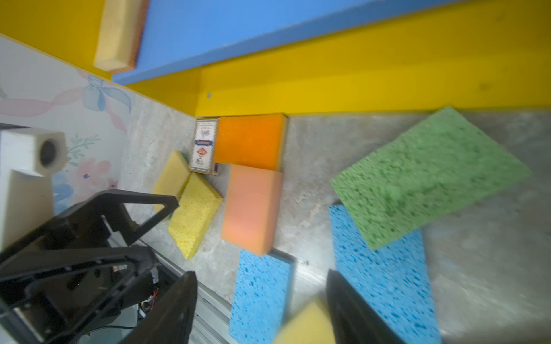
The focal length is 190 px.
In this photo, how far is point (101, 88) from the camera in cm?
52.1

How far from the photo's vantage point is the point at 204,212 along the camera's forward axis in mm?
315

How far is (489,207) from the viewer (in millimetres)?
157

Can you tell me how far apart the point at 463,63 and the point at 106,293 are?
1.074 ft

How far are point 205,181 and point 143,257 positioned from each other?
0.195 meters

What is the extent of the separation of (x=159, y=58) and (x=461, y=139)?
270 mm

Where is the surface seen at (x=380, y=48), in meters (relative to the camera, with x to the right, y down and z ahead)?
(0.125, -0.121, 0.200)

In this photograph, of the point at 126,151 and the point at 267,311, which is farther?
the point at 126,151

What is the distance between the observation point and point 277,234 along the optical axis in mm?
257

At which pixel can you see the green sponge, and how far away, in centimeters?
[429, 178], 15.7 centimeters

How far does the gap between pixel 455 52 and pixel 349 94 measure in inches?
3.41

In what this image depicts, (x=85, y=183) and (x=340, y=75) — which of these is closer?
(x=340, y=75)

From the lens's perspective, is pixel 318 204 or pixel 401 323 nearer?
pixel 401 323

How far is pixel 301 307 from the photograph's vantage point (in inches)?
9.03

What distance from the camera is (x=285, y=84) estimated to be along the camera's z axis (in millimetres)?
259

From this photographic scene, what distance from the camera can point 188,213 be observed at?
33.5 centimetres

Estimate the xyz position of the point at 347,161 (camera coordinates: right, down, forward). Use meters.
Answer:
(0.099, -0.011, 0.219)

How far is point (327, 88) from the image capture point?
0.227 meters
